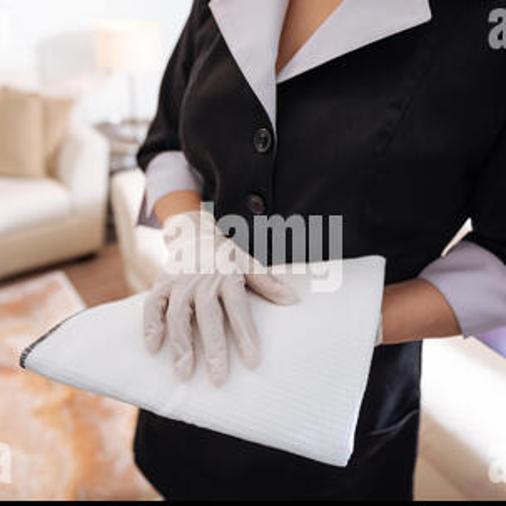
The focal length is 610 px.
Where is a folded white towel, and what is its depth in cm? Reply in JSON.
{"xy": [249, 399], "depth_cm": 57.4}
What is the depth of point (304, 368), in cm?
58.0
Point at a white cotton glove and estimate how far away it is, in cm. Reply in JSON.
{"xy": [207, 298], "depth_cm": 63.0}
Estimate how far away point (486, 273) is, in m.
0.65
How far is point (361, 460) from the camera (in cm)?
79.0
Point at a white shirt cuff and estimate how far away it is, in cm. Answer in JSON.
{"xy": [483, 298], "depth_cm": 65.2}
